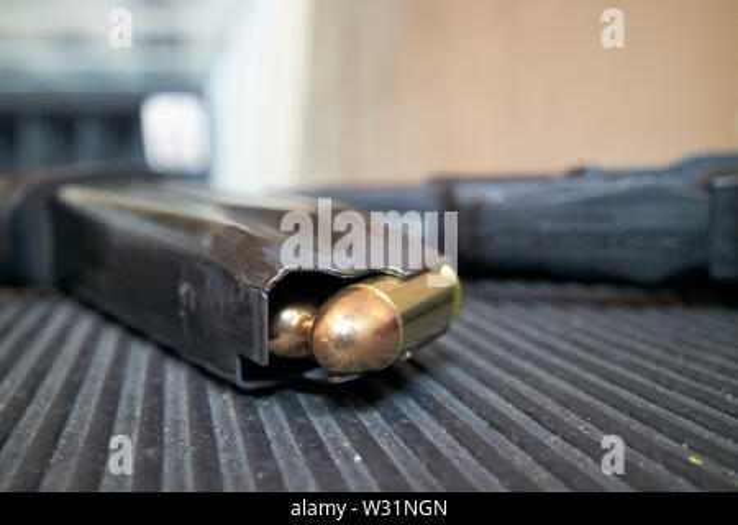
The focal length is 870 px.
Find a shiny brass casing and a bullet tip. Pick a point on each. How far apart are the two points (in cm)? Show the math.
Shiny brass casing: at (382, 319), depth ≈ 9.0 cm
Bullet tip: at (356, 332), depth ≈ 8.9 cm
Difference in the image plane ≈ 0.3 cm
Depth difference = 9.0 - 8.9 = 0.1 cm
Straight-line distance = √(difference in the image plane² + depth difference²) = √(0.3² + 0.1²) = 0.3 cm
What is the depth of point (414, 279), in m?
0.10
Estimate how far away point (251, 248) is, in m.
0.10
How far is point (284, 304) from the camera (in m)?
0.10
